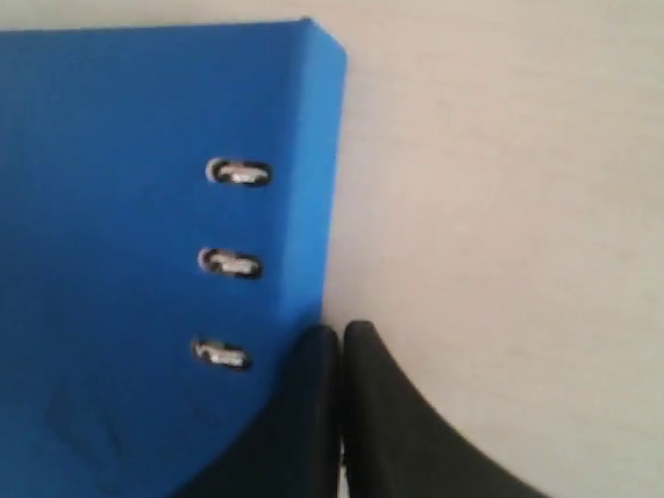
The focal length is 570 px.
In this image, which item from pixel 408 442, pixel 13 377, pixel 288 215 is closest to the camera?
pixel 408 442

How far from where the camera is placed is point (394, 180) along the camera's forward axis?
0.12m

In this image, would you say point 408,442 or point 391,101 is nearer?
point 408,442

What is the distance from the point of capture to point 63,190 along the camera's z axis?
0.12 metres

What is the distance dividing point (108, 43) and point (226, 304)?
5.9cm

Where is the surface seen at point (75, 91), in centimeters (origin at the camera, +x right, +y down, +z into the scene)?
(-5.4, -3.3, 12.1)

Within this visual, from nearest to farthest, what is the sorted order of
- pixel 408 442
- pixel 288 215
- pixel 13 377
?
pixel 408 442, pixel 288 215, pixel 13 377

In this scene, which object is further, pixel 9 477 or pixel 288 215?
pixel 9 477

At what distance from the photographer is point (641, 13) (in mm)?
108

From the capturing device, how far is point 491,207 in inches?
4.64

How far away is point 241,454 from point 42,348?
75mm

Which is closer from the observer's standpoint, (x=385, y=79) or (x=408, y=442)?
(x=408, y=442)

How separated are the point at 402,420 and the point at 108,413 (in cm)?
7.1

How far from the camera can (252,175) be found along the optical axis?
0.352 feet

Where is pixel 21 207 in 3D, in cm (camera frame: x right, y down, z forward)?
(-6.8, -0.9, 12.8)

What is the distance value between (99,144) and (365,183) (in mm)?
57

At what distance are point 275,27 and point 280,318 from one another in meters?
0.05

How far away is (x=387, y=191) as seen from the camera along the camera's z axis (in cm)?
12.5

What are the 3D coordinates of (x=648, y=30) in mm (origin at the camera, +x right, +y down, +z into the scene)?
(60, -42, 107)

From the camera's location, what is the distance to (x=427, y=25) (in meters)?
0.12

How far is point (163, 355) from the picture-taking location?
0.12 metres

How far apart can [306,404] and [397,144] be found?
62 mm

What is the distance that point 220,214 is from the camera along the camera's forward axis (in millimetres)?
110
